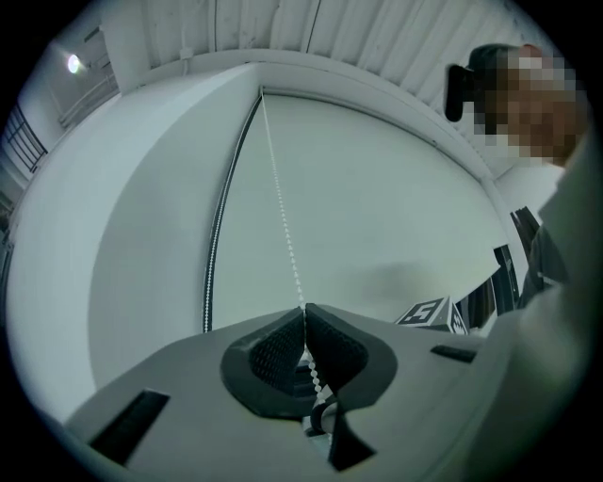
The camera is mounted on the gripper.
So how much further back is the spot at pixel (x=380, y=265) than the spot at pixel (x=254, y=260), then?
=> 4.5 centimeters.
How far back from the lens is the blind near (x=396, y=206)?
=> 42.0 centimeters.
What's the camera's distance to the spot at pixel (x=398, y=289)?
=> 30.3 centimeters.
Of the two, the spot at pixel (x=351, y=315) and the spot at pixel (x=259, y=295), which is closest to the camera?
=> The spot at pixel (x=351, y=315).
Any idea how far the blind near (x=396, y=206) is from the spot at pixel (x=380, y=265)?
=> 23.8 centimeters.
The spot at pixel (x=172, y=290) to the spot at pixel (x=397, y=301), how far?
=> 44.5 centimeters.
